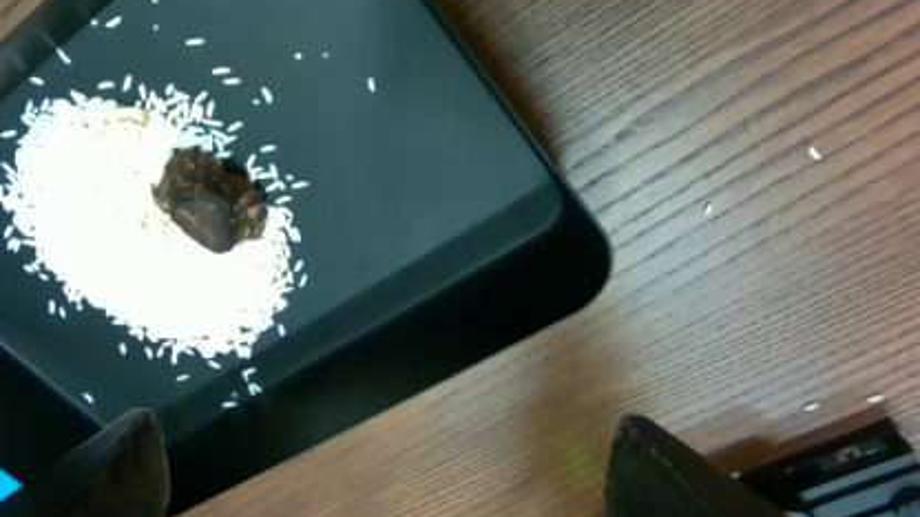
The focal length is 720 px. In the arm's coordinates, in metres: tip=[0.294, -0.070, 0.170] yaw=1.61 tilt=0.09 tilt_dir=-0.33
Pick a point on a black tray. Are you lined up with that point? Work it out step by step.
Black tray: pixel (469, 261)
Where the gripper would land: (404, 40)
Offset right in the picture ~ 0.027 m
Offset up in the picture ~ -0.091 m
Picture right, in the arm's axes = (cos(yaw), sin(yaw)) = (cos(1.61), sin(1.61)) = (-0.039, 0.999)
Picture up, in the arm's axes = (-sin(yaw), cos(yaw)) = (-0.999, -0.039)
Move = offset right * picture right + offset up * picture up = 0.027 * (-0.039, 0.999) + (-0.091) * (-0.999, -0.039) = (0.090, 0.031) m
New position = tip + move = (0.294, -0.070) + (0.090, 0.031) = (0.384, -0.039) m
Length of the move = sqrt(0.090**2 + 0.031**2) = 0.095 m
Lined up (within 0.02 m)? 0.095 >= 0.02, so no
